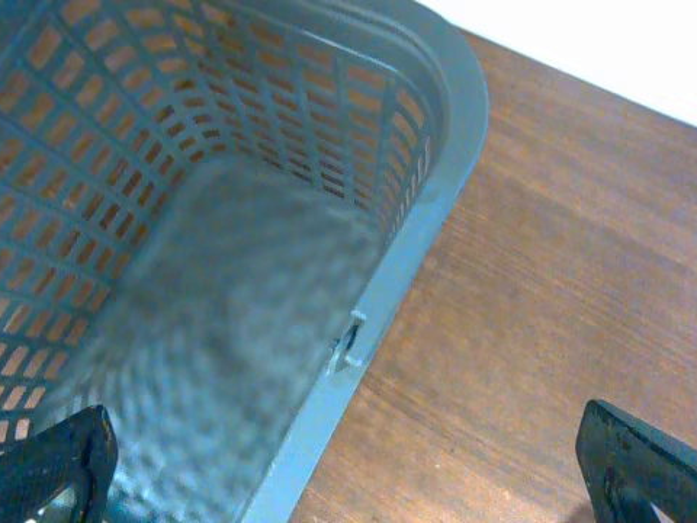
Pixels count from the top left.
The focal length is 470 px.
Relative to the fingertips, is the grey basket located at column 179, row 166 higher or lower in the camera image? Higher.
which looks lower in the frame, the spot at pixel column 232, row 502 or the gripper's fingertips The spot at pixel column 232, row 502.
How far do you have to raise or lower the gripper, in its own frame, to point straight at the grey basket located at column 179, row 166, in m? Down: 0.051 metres.
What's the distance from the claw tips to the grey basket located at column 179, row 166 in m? Approximately 0.443 metres.
